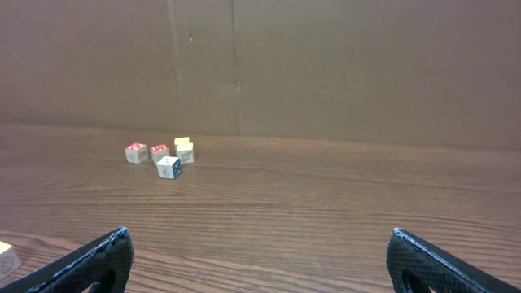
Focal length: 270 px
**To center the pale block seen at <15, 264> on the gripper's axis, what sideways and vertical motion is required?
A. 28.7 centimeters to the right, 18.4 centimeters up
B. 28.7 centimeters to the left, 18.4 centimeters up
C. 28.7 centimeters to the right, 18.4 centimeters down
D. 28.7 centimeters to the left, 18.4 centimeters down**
D.

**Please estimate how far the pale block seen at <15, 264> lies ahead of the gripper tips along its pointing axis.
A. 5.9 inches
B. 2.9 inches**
A.

